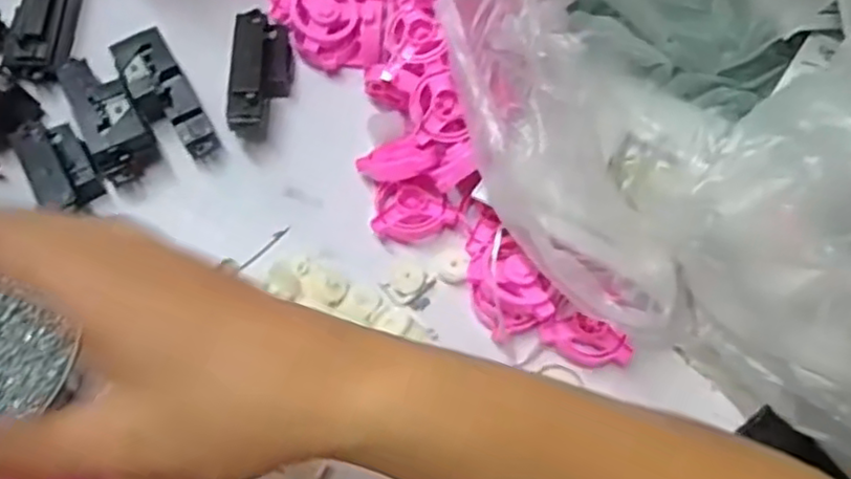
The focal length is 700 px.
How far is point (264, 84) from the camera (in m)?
0.473
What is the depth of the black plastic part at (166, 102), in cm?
47.7
